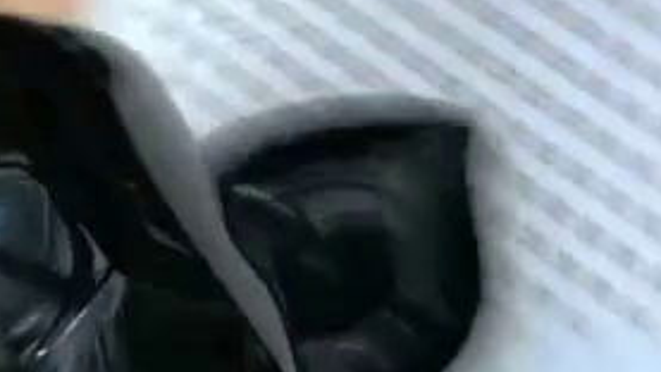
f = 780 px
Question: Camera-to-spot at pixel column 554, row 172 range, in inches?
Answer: 15.2

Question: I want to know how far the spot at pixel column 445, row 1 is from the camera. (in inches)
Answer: 15.6

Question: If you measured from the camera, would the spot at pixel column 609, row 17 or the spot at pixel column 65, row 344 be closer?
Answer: spot at pixel column 65, row 344

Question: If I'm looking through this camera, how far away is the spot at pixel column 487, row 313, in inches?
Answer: 15.0

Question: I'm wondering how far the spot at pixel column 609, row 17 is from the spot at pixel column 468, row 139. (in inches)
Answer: 3.3

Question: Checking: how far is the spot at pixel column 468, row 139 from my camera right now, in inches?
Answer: 15.3

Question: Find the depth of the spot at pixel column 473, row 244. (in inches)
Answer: 15.0

